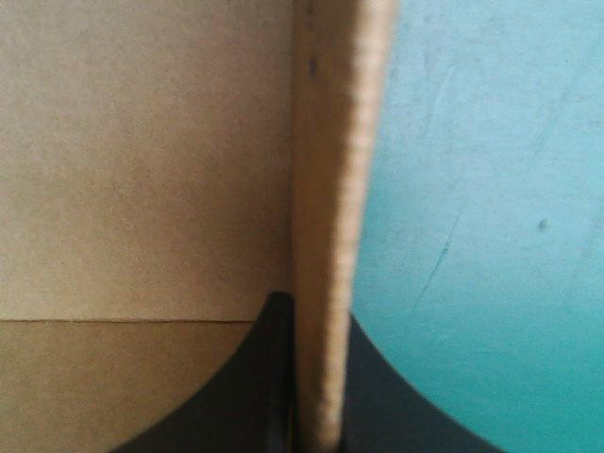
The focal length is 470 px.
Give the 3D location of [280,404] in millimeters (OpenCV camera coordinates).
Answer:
(-3, 31, 72)

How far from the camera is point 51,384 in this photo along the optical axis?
16.2 centimetres

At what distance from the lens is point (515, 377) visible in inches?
7.54

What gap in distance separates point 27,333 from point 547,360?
0.661ft

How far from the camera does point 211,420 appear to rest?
6.6 centimetres

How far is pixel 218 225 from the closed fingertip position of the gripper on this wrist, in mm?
62

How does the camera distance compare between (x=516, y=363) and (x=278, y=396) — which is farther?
(x=516, y=363)

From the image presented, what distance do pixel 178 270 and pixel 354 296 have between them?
0.07 m

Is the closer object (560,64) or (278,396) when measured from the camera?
(278,396)

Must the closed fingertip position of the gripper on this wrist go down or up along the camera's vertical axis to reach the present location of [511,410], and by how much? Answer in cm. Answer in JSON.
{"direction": "down", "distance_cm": 5.3}

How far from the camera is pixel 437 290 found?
181 mm

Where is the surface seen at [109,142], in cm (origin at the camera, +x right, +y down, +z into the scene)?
(-6.5, -2.1, 16.0)

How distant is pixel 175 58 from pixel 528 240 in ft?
0.47

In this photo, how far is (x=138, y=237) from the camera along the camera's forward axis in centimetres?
16.8

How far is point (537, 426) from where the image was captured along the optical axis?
0.649 feet

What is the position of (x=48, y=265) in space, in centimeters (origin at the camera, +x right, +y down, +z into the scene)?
(-9.1, 2.2, 16.9)

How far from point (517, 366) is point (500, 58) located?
12.1 centimetres

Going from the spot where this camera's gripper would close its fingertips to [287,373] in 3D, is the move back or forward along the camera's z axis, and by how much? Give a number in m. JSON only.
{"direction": "back", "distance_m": 0.031}

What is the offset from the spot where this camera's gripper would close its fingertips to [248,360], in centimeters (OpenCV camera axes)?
(-1.1, -0.4, -3.6)

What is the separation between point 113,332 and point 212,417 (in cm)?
12.4

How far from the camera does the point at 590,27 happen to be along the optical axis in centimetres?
16.1

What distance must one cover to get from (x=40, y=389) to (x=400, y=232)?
13.7 cm

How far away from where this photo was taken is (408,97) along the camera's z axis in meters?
0.16

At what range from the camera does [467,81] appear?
16.3 cm

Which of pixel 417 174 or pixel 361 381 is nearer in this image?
pixel 361 381
